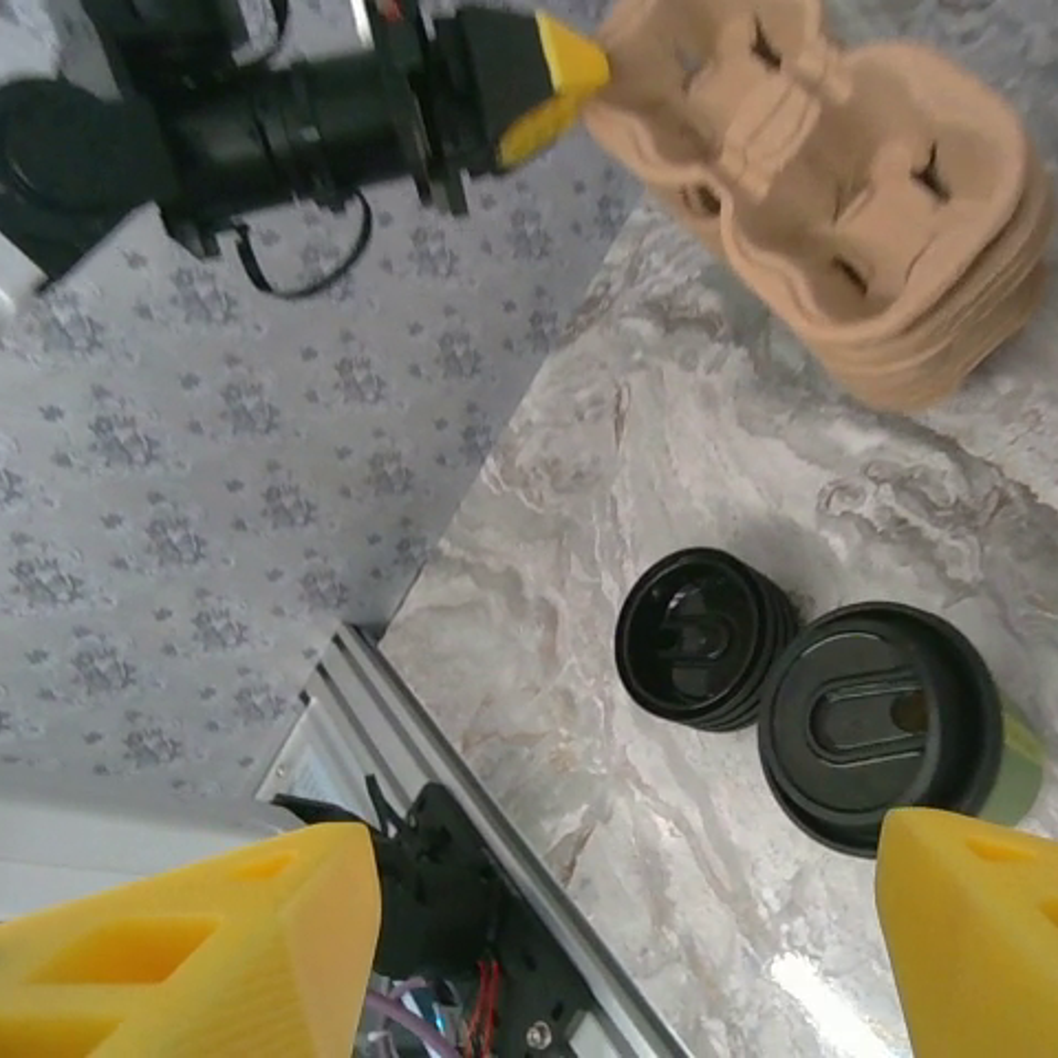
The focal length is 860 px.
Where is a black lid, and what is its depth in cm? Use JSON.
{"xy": [880, 721], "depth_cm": 28.9}
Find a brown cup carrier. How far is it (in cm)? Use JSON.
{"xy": [869, 186], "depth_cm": 36.4}
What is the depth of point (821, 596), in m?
0.46
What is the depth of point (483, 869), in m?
0.53
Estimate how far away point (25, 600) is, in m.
0.60
